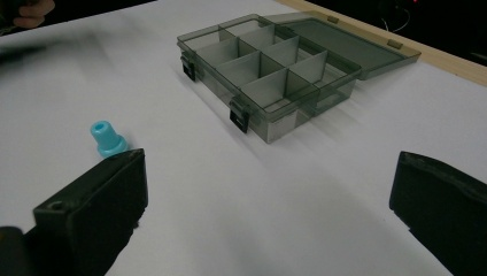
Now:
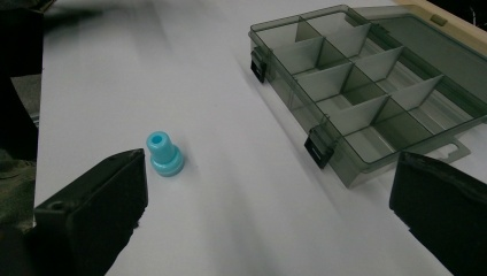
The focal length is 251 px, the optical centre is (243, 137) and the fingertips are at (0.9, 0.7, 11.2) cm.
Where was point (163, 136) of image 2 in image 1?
[105, 123]
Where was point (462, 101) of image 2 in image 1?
[343, 67]
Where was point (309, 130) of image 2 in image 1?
[229, 103]
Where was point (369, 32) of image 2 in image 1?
[276, 31]
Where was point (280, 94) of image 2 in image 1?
[209, 86]
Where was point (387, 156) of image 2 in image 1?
[285, 106]
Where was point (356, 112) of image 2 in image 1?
[264, 83]
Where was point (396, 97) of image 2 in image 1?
[294, 69]
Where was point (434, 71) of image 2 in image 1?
[322, 49]
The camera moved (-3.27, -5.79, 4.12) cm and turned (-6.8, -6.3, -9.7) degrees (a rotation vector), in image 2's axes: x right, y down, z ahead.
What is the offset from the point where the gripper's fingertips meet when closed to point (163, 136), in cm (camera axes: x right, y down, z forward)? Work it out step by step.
Same point in image 1: (105, 123)
Lens distortion: small
With the camera's turn undone = (105, 123) rotated by (6.8, 6.3, 9.7) degrees = (143, 74)
Parallax in y = 74 - 136 = -62 px
Pixels from centre = 74 - 137 = -63 px
Depth = (focal length × move down - pixels from centre × move ahead) / parallax = (251 × (-5.79) - (-63) × 4.12) / (-62) = (-1453.29 - (-259.56)) / (-62) = -1193.73 / (-62) = 19.3 cm
Right of the camera = (x - centre x) × depth / focal length = (163 - 243) × 19.3 / 251 = -6.2 cm
Down from the camera = (y - centre y) × depth / focal length = (136 - 137) × 19.3 / 251 = -0.1 cm
From the fingertips = (right, down, depth) - fingertips = (-6.2, -0.1, 19.3) - (0.9, 0.7, 11.2) = (-7.1, -0.8, 8.1) cm
If I closed now, would that point be between the fingertips? no
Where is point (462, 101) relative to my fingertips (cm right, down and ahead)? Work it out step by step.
Same point in image 1: (343, 67)
Lens distortion: small
With the camera's turn undone = (343, 67) rotated by (6.8, 6.3, 9.7) degrees = (396, 51)
Parallax in x = 396 - 462 = -66 px
Pixels from centre = 396 - 243 = 153 px
Depth = (focal length × move right - pixels from centre × move ahead) / parallax = (251 × (-3.27) - 153 × 4.12) / (-66) = (-820.77 - 630.36) / (-66) = -1451.13 / (-66) = 22.0 cm
Right of the camera ≈ 19.5 cm
Down from the camera ≈ -3.2 cm
From the fingertips = (right, down, depth) - fingertips = (19.5, -3.2, 22.0) - (0.9, 0.7, 11.2) = (18.6, -3.9, 10.8) cm
If I closed now, would that point be between the fingertips? no
